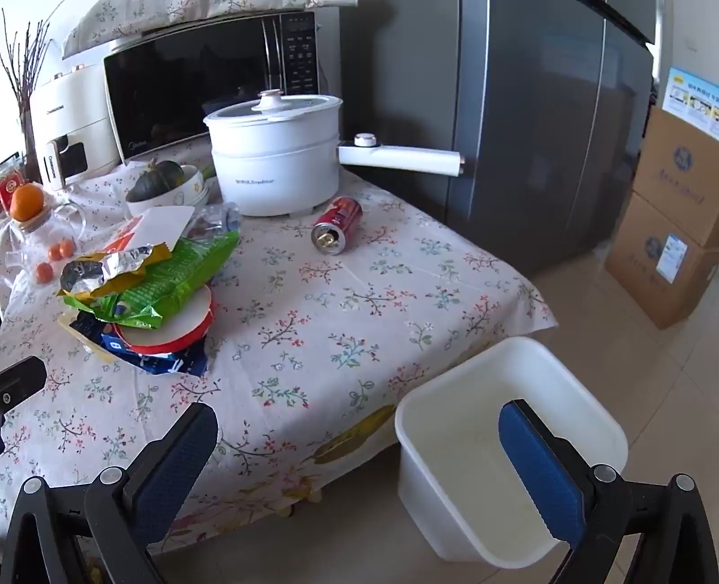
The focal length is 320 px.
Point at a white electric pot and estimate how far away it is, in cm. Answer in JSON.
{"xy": [278, 159], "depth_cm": 43.0}
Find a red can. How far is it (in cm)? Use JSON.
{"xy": [338, 223], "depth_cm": 40.3}
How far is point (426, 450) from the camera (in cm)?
40.9
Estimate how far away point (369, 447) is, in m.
0.34
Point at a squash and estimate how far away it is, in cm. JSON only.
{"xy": [166, 175], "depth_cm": 45.6}
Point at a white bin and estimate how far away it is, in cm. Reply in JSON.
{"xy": [463, 491], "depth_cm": 38.3}
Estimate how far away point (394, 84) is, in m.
0.61
